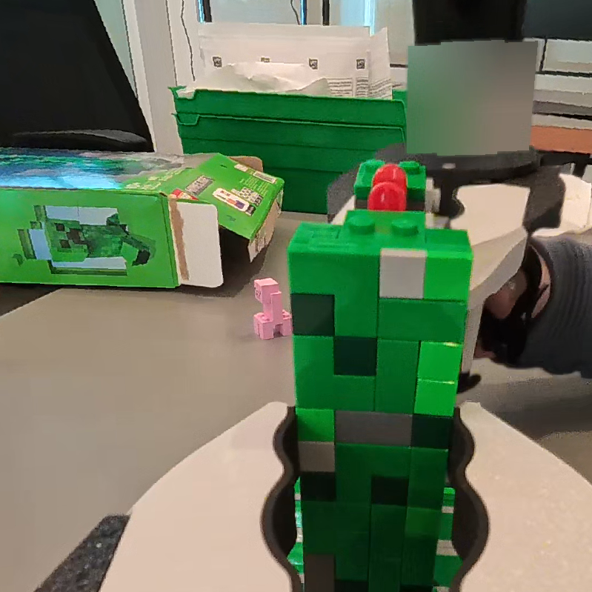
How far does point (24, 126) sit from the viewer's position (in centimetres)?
140.9

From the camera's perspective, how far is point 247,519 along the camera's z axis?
0.290ft

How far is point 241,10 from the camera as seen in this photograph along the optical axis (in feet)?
15.105

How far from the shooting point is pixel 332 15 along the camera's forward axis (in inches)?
174.15
